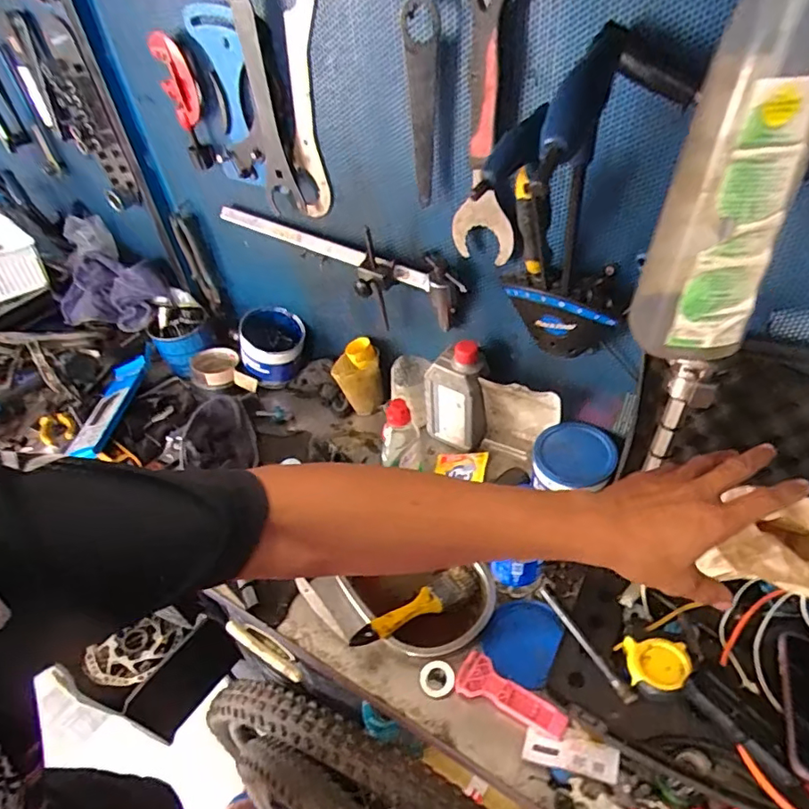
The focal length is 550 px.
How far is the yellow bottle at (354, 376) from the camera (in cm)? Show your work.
Edges: (359, 336), (359, 415)
Real size parallel to the image plane ≈ 12.6 cm
Size in the image = 415 - 336 = 79 px
Depth = focal length · real size / size in the image = 550 · 12.6 / 79 = 87.7 cm
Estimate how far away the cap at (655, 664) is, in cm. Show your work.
Edges: (625, 663), (692, 663)
Real size parallel to the image plane ≈ 6.5 cm
Size in the image = 692 - 625 = 67 px
Depth = focal length · real size / size in the image = 550 · 6.5 / 67 = 53.4 cm
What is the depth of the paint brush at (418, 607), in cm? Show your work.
Edges: (349, 639), (478, 578)
Real size parallel to the image plane ≈ 16.9 cm
Size in the image = √((478 - 349)² + (639 - 578)²) = 143 px
Depth = focal length · real size / size in the image = 550 · 16.9 / 143 = 65.0 cm
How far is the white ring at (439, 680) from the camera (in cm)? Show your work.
Edges: (437, 660), (437, 700)
Real size parallel to the image plane ≈ 4.4 cm
Size in the image = 700 - 660 = 40 px
Depth = focal length · real size / size in the image = 550 · 4.4 / 40 = 60.5 cm
